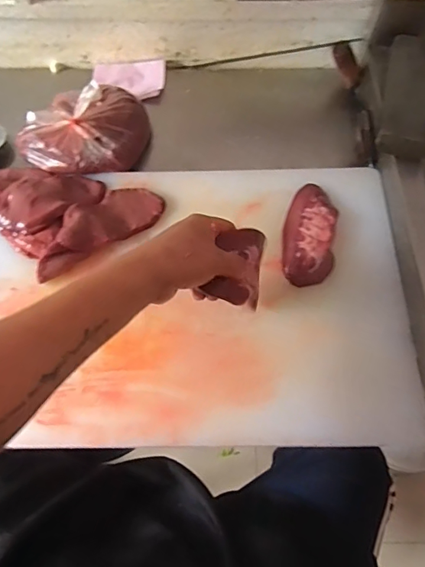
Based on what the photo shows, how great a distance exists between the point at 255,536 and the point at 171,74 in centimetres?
72.9

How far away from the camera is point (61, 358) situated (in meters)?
0.372

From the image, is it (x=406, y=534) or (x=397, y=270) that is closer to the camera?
(x=397, y=270)

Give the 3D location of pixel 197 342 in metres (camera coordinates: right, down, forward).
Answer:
(-0.019, 0.075, 0.575)

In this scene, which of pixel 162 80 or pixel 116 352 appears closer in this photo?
pixel 116 352

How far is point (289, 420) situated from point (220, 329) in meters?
0.136

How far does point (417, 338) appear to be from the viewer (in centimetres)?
56.4

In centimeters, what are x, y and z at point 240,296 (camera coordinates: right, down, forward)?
(3.0, 1.4, 49.4)

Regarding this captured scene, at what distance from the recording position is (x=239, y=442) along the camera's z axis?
1.750 feet

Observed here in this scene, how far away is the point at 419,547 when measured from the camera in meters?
1.140

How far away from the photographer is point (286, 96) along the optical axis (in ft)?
2.687

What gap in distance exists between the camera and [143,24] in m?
0.766

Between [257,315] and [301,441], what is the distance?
0.526ft

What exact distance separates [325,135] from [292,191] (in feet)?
0.616

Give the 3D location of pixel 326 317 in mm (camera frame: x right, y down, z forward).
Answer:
(145, 43, 586)

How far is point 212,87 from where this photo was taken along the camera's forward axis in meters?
0.820

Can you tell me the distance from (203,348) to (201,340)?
11 mm

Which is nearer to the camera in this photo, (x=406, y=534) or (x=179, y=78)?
(x=179, y=78)

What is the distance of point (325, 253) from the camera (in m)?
0.616

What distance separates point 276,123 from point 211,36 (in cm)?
18.3

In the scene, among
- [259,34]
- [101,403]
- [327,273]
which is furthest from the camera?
[259,34]

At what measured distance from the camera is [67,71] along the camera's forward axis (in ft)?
2.744

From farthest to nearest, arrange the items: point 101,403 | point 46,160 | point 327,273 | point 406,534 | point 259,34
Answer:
point 406,534, point 259,34, point 46,160, point 327,273, point 101,403
